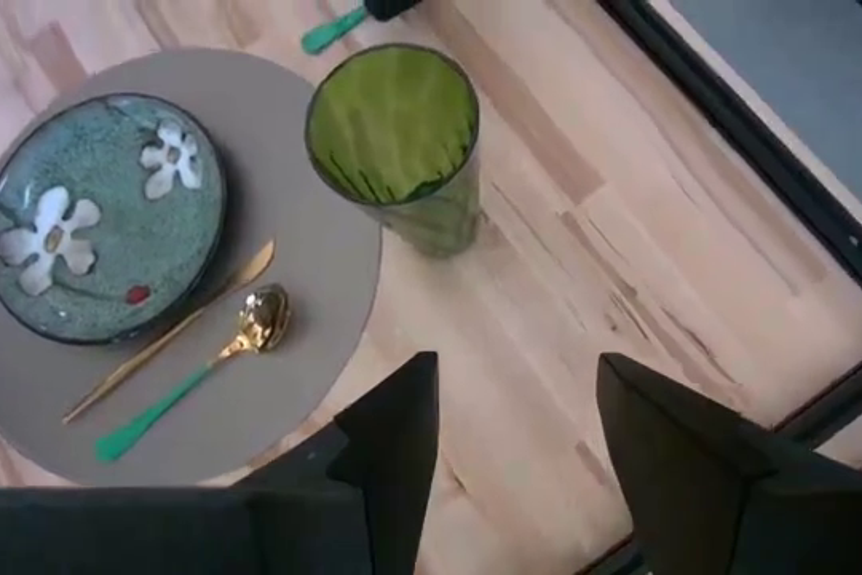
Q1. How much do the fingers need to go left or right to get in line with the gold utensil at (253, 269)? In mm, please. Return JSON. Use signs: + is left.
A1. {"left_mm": 195}

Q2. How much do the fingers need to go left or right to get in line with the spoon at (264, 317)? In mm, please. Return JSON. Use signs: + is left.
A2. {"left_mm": 171}

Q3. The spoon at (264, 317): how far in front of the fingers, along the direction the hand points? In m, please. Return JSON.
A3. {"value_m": 0.262}

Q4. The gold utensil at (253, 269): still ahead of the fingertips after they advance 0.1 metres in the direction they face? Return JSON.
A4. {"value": true}

